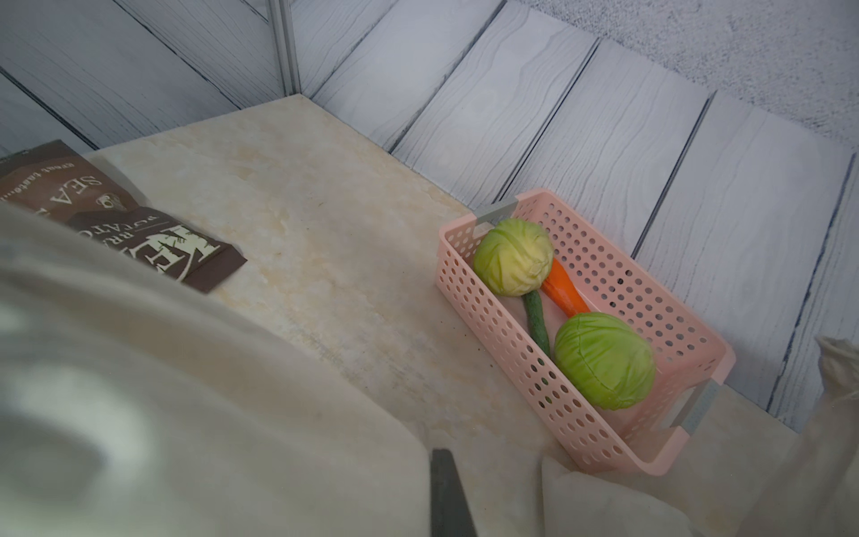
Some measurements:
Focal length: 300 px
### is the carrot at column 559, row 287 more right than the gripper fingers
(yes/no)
yes

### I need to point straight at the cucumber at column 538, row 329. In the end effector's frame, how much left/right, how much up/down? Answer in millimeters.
right: 130 millimeters, then down: 110 millimeters

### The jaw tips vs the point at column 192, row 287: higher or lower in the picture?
lower

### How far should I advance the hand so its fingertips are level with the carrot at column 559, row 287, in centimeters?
29.2 centimeters

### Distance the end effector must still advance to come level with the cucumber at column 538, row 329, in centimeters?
23.2 centimeters

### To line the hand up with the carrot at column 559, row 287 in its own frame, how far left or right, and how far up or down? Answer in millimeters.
right: 174 millimeters, then down: 90 millimeters

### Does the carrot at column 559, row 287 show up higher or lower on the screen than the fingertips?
higher

